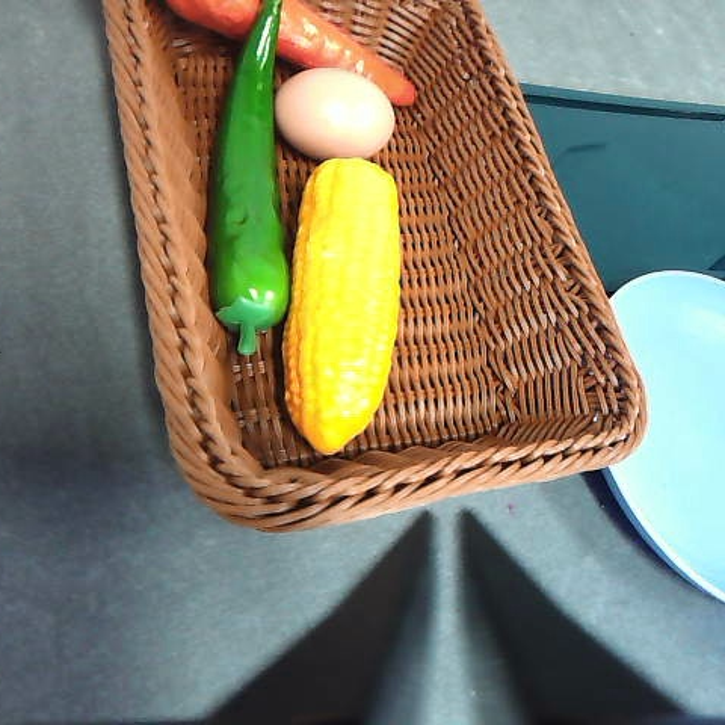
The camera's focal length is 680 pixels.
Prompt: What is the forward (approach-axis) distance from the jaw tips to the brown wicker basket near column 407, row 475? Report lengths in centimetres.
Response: approximately 10.6 centimetres

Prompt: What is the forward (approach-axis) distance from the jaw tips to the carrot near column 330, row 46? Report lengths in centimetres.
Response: approximately 28.4 centimetres

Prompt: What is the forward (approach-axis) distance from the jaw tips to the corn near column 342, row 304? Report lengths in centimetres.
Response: approximately 16.3 centimetres

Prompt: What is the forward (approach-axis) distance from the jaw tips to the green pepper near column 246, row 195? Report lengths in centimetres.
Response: approximately 19.8 centimetres

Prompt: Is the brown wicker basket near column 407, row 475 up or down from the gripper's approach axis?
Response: down

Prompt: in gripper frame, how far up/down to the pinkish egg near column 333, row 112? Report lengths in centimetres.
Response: up: 6.8 centimetres

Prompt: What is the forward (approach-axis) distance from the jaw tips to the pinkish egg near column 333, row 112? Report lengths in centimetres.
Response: approximately 24.7 centimetres

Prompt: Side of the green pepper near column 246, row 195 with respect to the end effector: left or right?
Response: left

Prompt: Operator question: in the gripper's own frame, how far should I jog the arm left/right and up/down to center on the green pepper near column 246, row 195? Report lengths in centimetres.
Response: left: 8.8 centimetres, then up: 3.5 centimetres

